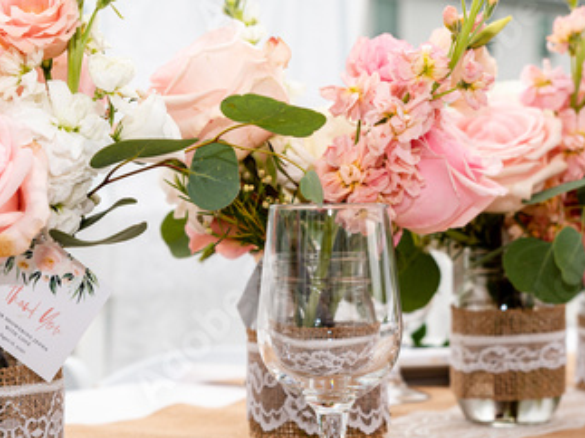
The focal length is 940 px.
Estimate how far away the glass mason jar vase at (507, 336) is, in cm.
109.5
